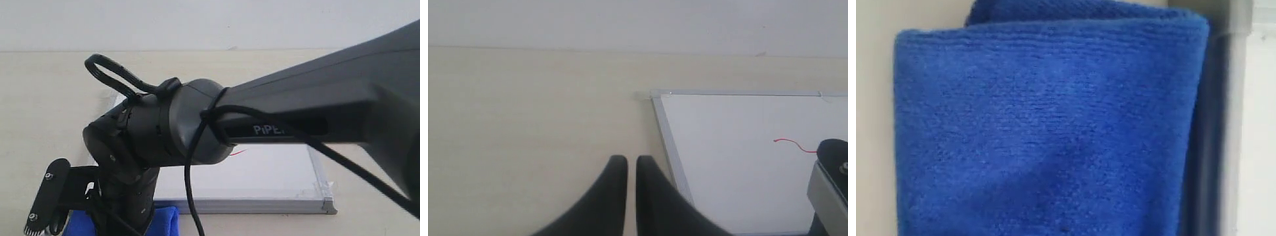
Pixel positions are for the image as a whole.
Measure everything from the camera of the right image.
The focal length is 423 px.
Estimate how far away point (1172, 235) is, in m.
0.11
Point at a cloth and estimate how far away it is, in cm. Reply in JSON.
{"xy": [1043, 185], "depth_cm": 10.6}
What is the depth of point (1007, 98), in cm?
10.2
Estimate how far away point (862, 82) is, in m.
0.12
